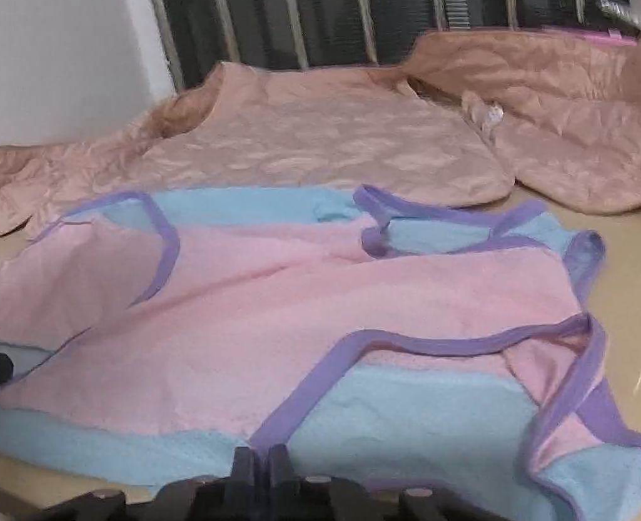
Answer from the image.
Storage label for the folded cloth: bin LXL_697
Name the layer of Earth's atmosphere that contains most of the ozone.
The stratosphere

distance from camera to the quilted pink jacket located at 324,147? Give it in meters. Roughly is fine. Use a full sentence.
The quilted pink jacket located at 324,147 is at a depth of 0.51 metres.

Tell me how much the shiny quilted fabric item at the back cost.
I can't tell its price from the photo.

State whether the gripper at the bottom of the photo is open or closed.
The gripper looks closed, with its fingers together at the purple trim.

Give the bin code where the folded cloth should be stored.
LXL_697

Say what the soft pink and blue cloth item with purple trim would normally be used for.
It looks like a soft fabric item such as a garment or bib, normally used for wearing.

